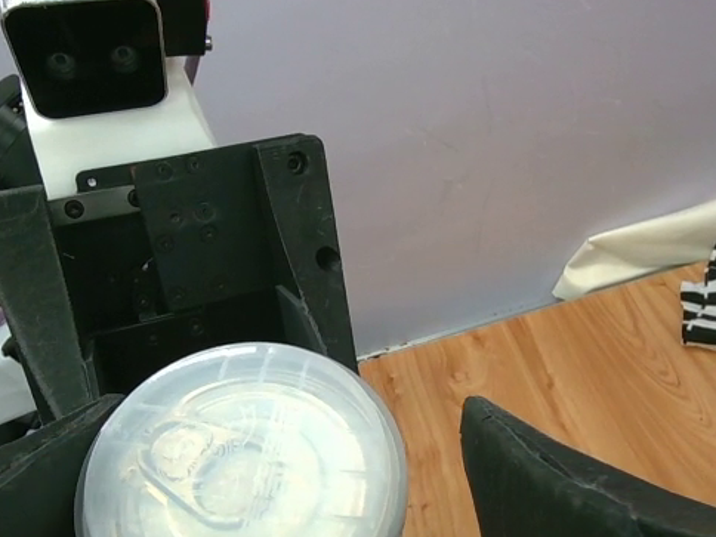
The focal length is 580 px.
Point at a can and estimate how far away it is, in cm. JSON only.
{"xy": [244, 480], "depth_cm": 10.7}
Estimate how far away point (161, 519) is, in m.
0.10
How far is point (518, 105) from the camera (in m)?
0.59
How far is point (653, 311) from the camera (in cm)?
66.3
